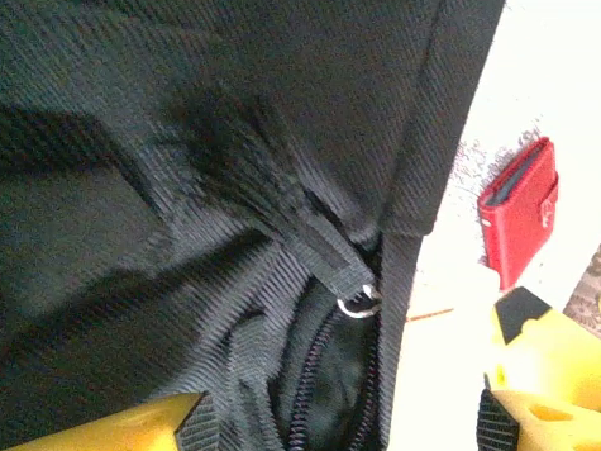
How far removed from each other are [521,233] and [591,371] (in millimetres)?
192

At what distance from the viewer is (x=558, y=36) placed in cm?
30.7

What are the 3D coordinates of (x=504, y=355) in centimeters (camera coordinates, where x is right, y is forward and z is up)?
(7.2, 16.8, -4.6)

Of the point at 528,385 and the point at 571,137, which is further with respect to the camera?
the point at 571,137

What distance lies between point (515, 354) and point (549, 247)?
327mm

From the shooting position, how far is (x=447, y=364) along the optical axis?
39.4 centimetres

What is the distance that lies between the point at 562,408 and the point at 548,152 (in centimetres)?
29.5

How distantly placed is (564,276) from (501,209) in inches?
10.96

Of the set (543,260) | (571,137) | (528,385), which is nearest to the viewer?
(528,385)

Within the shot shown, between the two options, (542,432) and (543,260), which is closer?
(542,432)

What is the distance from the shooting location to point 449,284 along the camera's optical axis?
1.112ft

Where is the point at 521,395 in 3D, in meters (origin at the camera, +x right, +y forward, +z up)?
(0.038, 0.082, -0.030)

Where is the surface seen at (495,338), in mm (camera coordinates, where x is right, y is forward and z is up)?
(70, 171, -41)

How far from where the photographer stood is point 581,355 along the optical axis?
172 millimetres

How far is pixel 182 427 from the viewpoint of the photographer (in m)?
0.08

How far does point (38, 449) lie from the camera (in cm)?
7.3

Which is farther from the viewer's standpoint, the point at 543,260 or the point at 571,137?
the point at 543,260

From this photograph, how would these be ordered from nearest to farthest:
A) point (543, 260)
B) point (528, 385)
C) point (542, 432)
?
point (542, 432) → point (528, 385) → point (543, 260)

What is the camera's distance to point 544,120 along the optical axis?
34.1 centimetres

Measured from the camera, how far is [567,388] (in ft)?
0.55

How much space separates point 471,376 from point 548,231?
0.505ft

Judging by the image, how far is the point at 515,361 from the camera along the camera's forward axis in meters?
0.17
